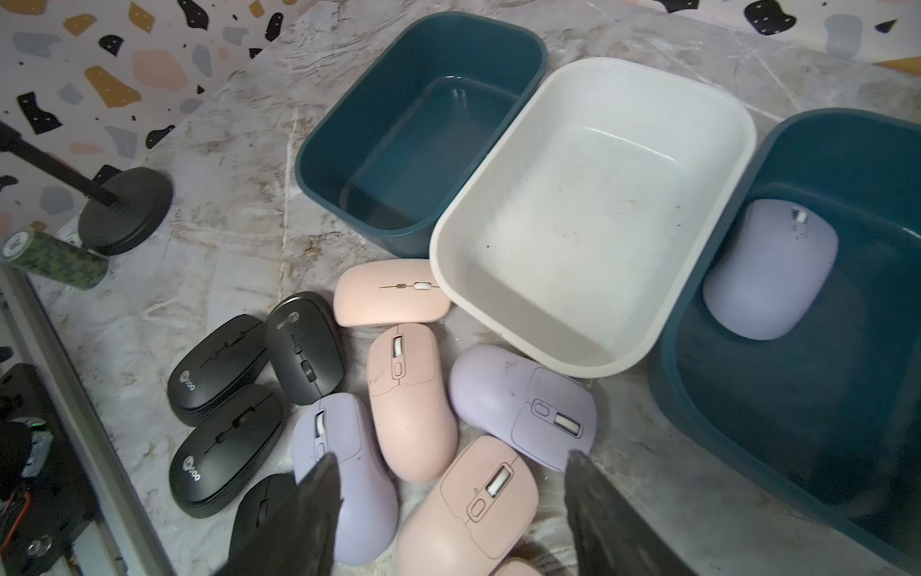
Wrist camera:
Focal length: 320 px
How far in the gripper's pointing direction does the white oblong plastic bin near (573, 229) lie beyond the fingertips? Counting only the direction the gripper points, the white oblong plastic bin near (573, 229) is ahead of the jaw tips by 220 mm.
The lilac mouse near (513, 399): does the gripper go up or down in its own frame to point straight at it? To aim directly at the lilac mouse near (513, 399), the end effector must shift, in its own frame, down.
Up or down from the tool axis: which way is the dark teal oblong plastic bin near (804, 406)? In the gripper's frame, pointing straight at the dark teal oblong plastic bin near (804, 406) requires the gripper to move down.
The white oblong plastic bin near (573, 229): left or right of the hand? In this image, the white oblong plastic bin near (573, 229) sits on the gripper's right.
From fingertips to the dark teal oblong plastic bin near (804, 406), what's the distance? The dark teal oblong plastic bin near (804, 406) lies roughly 265 mm from the fingertips.
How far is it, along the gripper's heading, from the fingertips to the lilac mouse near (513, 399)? The forward distance from the fingertips along the gripper's pointing direction to the lilac mouse near (513, 399) is 103 mm.
